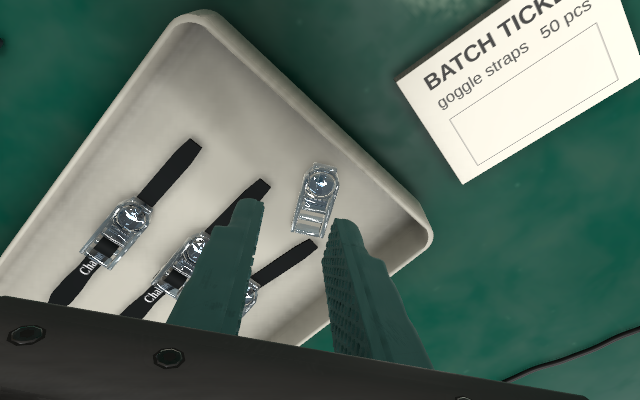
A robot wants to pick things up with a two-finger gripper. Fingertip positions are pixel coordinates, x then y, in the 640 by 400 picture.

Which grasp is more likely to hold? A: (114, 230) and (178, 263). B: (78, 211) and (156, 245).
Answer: B

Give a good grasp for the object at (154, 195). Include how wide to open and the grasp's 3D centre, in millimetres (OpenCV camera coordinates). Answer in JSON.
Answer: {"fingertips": [[101, 192], [172, 222]], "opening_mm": 43, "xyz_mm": [-109, 5, 245]}

